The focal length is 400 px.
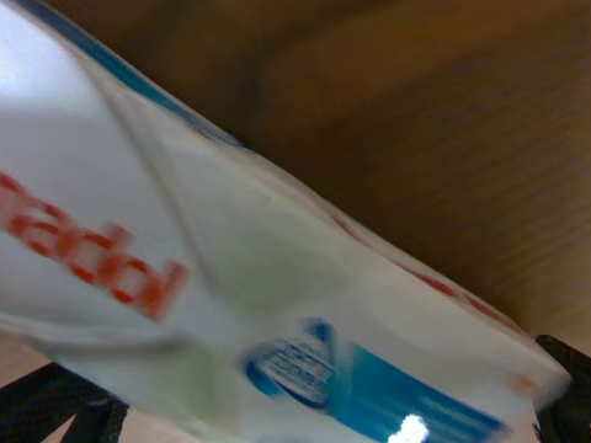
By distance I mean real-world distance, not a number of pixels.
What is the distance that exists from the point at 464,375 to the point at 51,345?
2.81 inches

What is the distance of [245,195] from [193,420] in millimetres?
41

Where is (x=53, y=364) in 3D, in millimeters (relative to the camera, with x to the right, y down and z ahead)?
(-44, 26, 77)

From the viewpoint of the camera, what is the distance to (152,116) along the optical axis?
63 millimetres

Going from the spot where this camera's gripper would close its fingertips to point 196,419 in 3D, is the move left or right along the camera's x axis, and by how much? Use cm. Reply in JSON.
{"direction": "left", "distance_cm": 2.5}

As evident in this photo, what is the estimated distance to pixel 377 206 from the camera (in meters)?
0.089

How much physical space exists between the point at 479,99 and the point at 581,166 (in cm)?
2.9

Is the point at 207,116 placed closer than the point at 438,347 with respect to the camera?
No

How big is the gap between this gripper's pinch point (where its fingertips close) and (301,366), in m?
0.029

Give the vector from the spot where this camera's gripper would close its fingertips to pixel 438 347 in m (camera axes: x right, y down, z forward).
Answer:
(0.017, -0.013, -0.027)

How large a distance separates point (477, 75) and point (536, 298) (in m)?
0.054

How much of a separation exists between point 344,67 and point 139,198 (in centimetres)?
4.9

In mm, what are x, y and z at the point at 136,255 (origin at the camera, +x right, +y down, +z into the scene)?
(-25, 5, 66)

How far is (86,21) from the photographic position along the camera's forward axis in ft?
0.281

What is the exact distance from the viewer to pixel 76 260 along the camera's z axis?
67mm

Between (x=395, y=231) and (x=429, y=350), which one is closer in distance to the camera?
(x=429, y=350)

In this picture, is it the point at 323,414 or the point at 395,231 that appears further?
the point at 395,231

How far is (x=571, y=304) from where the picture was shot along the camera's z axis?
0.298 ft

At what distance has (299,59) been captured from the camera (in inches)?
3.32

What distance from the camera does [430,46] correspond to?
0.082m

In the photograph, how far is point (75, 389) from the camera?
79 millimetres

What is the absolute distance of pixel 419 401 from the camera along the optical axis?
68 mm

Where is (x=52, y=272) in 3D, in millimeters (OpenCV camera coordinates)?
(-39, 8, 68)
